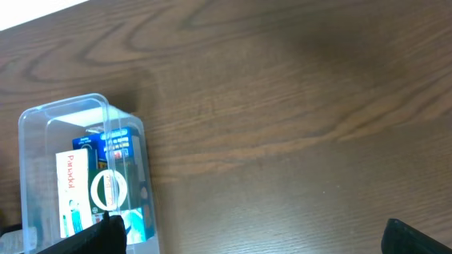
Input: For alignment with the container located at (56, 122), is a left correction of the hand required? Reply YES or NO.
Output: YES
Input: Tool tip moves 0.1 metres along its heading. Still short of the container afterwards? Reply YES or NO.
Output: YES
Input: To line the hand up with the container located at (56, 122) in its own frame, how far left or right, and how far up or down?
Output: left by 0.292 metres, then down by 0.059 metres
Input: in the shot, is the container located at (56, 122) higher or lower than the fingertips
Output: higher
